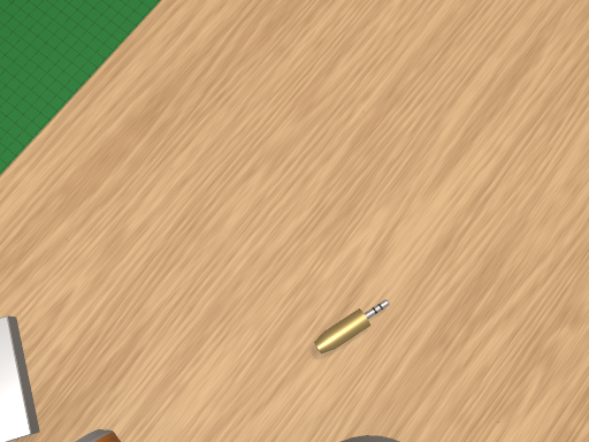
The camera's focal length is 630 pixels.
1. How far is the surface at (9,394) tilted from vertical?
90 deg
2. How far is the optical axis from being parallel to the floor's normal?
13 deg
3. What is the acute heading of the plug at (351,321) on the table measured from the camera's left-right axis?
33 deg
